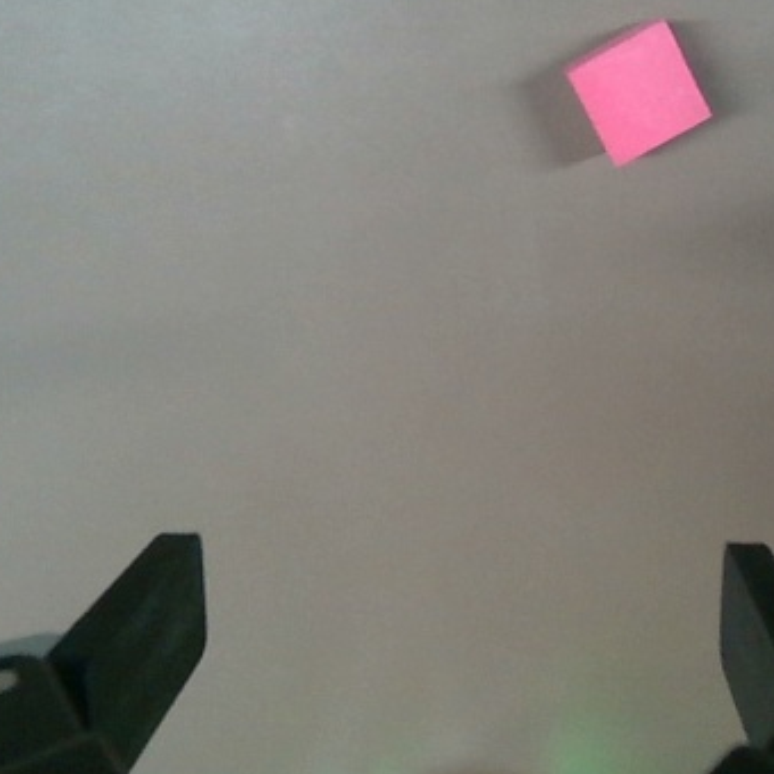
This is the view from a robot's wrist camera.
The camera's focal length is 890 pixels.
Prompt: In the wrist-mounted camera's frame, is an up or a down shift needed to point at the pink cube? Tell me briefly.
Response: Up.

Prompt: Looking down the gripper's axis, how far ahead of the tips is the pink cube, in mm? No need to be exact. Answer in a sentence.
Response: That'd be 328 millimetres.

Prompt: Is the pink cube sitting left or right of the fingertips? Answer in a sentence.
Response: I'm going with right.

